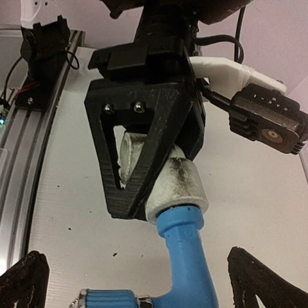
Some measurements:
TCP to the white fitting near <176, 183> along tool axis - 1.4 in
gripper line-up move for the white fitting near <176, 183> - Right by 0.8 in, up by 0.9 in
